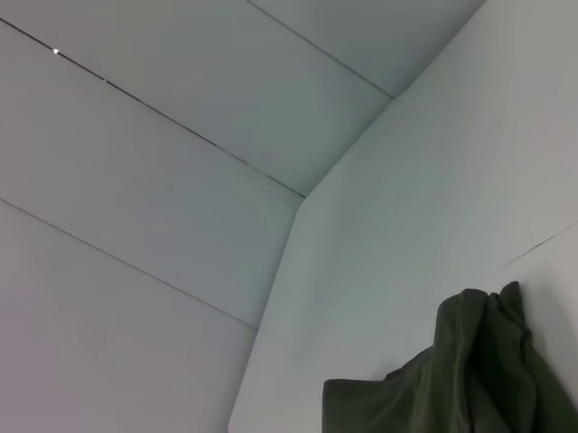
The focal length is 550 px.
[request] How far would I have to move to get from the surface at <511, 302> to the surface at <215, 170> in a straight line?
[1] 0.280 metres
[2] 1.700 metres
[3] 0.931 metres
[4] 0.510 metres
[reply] 3
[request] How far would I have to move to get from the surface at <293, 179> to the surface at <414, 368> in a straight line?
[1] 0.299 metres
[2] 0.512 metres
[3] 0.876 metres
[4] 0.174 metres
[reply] 3
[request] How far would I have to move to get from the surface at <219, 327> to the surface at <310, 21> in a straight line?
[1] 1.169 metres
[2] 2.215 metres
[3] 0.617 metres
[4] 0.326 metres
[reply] 3
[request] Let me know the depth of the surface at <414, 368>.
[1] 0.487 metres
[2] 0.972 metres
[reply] 1
